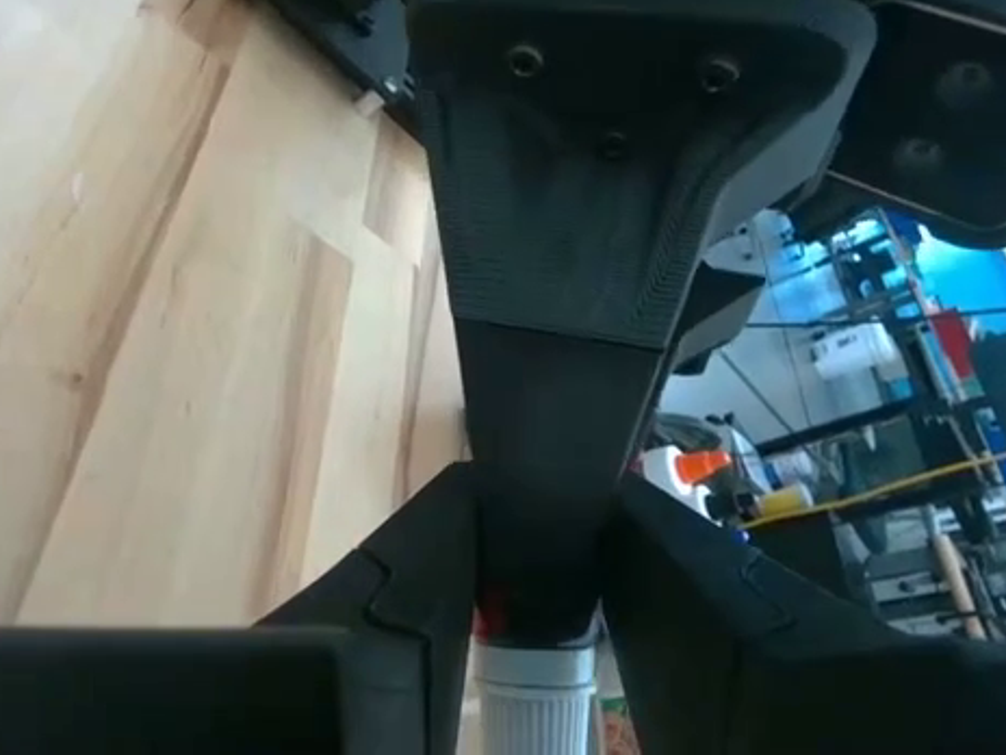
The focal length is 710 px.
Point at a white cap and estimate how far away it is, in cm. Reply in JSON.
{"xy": [534, 680], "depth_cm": 9.7}
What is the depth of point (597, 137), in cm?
9.4
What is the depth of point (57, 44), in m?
0.27
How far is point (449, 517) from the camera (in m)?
0.08
